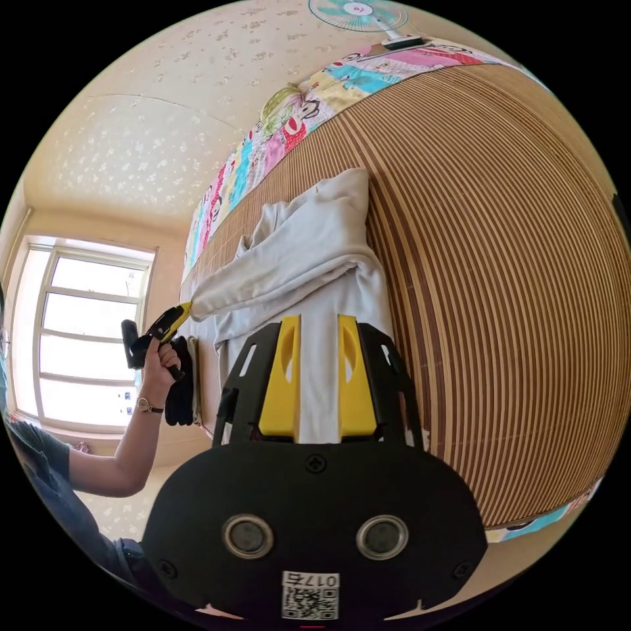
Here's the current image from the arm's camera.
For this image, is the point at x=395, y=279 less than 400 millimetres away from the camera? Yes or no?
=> Yes
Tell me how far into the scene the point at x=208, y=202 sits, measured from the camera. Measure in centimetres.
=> 107 centimetres
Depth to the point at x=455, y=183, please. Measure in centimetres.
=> 16 centimetres
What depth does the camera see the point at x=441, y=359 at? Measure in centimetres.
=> 17 centimetres
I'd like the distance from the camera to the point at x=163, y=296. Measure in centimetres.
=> 150 centimetres
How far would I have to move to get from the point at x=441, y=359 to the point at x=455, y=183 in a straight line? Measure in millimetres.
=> 227 millimetres
